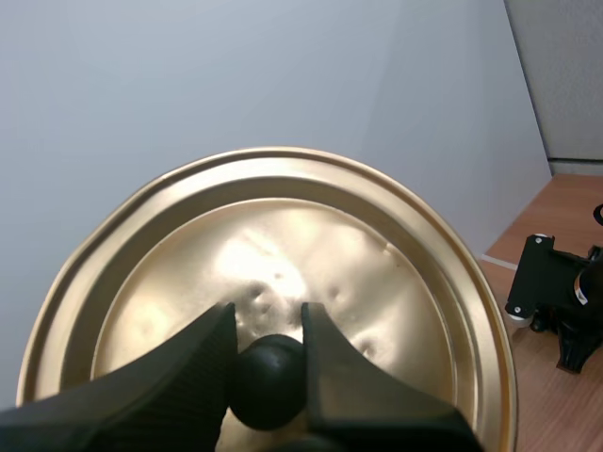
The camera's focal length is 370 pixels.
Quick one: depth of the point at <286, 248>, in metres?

about 0.149 metres

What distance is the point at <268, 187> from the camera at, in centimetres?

about 15.1 centimetres

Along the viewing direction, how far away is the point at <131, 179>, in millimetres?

about 389 millimetres

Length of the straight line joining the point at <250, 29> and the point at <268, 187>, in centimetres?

about 33.8 centimetres

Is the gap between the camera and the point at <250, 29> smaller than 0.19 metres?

no

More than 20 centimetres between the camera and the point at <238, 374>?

no

